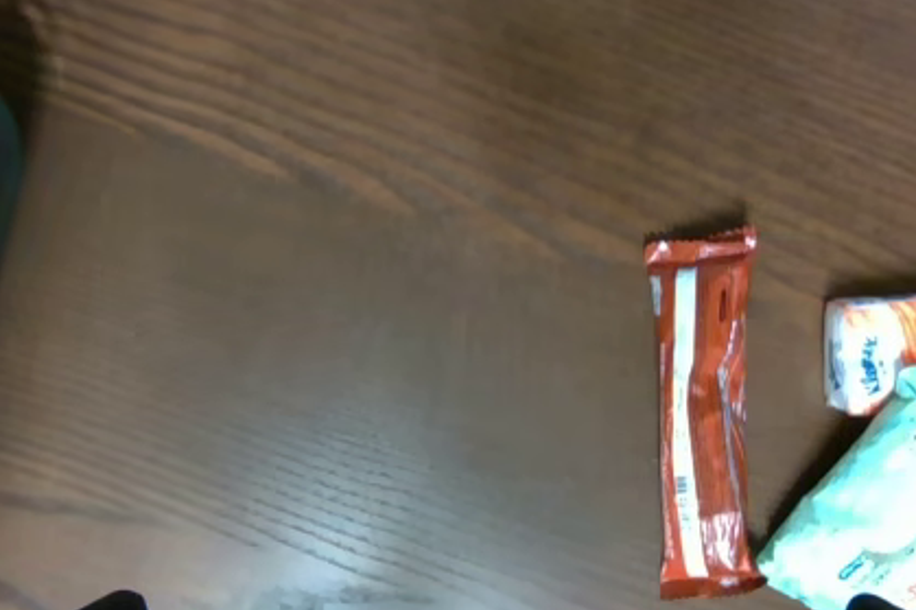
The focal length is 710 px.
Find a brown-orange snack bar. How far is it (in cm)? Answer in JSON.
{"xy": [700, 270], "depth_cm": 33.6}
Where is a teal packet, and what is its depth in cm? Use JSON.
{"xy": [882, 536], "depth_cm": 32.7}
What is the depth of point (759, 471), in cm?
36.2
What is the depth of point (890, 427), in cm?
32.5
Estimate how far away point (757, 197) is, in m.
0.350
